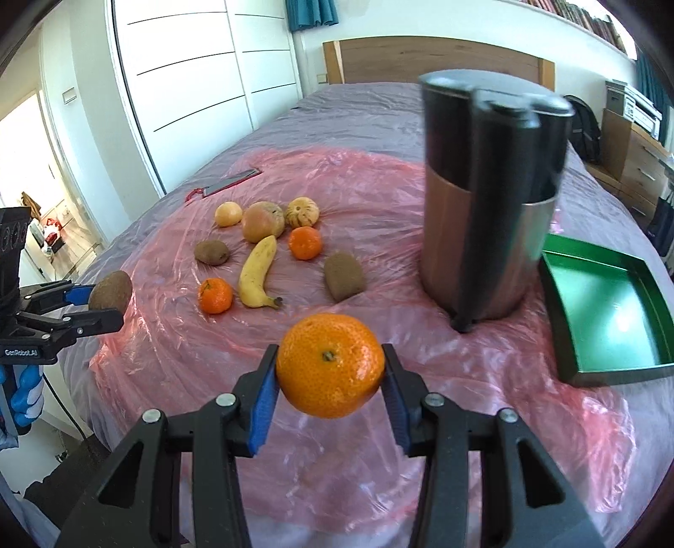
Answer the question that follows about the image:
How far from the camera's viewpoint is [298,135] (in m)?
0.80

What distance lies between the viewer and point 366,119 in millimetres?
871

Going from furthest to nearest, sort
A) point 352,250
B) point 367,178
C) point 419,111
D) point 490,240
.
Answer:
1. point 419,111
2. point 367,178
3. point 352,250
4. point 490,240

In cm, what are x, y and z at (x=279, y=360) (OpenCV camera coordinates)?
(-1.9, 3.0, 9.7)

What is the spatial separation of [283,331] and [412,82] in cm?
175.0

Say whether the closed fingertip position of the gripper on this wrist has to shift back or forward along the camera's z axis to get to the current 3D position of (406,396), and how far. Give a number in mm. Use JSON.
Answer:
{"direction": "back", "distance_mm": 53}

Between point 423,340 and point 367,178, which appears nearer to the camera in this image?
point 423,340

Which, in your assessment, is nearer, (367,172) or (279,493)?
(279,493)

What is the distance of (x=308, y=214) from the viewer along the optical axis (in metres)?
0.39

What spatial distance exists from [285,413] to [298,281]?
0.17 m

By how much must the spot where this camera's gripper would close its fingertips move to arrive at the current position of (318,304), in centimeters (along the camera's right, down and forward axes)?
(-1.2, -1.2, 16.1)

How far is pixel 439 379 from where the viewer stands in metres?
0.20

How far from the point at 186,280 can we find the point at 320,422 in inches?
11.39

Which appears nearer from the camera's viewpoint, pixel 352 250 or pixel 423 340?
pixel 423 340

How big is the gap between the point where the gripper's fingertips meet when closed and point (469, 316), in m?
0.11

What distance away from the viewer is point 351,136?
69.6 centimetres

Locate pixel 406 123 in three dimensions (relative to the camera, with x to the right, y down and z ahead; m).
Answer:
(0.283, -0.578, 0.786)

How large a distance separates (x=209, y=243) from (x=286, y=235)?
126 mm

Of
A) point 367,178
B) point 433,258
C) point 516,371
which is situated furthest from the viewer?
point 367,178

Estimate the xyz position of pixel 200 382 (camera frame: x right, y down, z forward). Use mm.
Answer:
(-129, 101, 227)

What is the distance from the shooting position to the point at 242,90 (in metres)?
1.12

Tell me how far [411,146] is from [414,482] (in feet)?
2.29

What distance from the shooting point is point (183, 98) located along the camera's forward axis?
83.4 centimetres

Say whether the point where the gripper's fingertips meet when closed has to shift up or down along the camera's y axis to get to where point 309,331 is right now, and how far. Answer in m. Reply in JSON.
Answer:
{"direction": "up", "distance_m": 0.018}

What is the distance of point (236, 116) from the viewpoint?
116.8 cm

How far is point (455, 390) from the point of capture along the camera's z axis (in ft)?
0.62

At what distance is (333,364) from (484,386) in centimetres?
17.5
